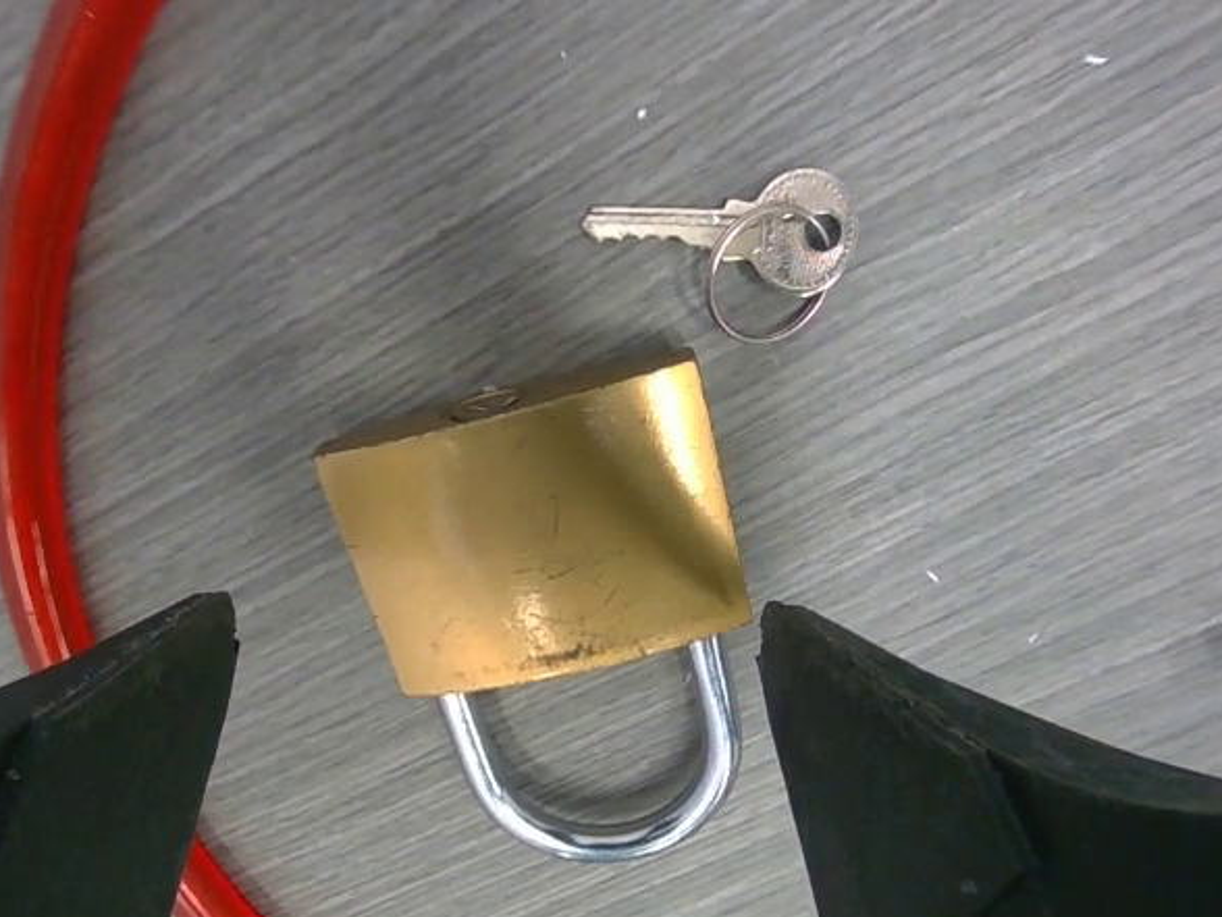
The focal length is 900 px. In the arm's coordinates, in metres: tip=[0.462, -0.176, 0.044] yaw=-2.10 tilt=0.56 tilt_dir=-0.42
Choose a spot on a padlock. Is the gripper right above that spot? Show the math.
Padlock: pixel (533, 510)
Spot straight below the gripper: (495, 594)
Gap right in the picture ≈ 0.007 m
Gap up in the picture ≈ 0.016 m
Picture right, in the arm's axes = (cos(yaw), sin(yaw)) = (cos(-2.10), sin(-2.10)) = (-0.505, -0.863)
Picture up, in the arm's axes = (-sin(yaw), cos(yaw)) = (0.863, -0.505)
Move = gap right * picture right + gap up * picture up = 0.007 * (-0.505, -0.863) + 0.016 * (0.863, -0.505) = (0.010, -0.014) m
New position = tip + move = (0.462, -0.176) + (0.010, -0.014) = (0.472, -0.190) m
Length of the move = sqrt(0.010^2 + (-0.014)^2) = 0.017 m
Lined up (within 0.02 m)? 0.017 < 0.02, so yes
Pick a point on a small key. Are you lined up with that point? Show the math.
Small key: pixel (794, 250)
Spot straight below the gripper: (495, 594)
Gap right in the picture ≈ 0.049 m
Gap up in the picture ≈ 0.057 m
Picture right, in the arm's axes = (cos(yaw), sin(yaw)) = (cos(-2.10), sin(-2.10)) = (-0.505, -0.863)
Picture up, in the arm's axes = (-sin(yaw), cos(yaw)) = (0.863, -0.505)
Move = gap right * picture right + gap up * picture up = 0.049 * (-0.505, -0.863) + 0.057 * (0.863, -0.505) = (0.024, -0.071) m
New position = tip + move = (0.462, -0.176) + (0.024, -0.071) = (0.486, -0.247) m
Length of the move = sqrt(0.024^2 + (-0.071)^2) = 0.075 m
Lined up (within 0.02 m)? 0.075 >= 0.02, so no
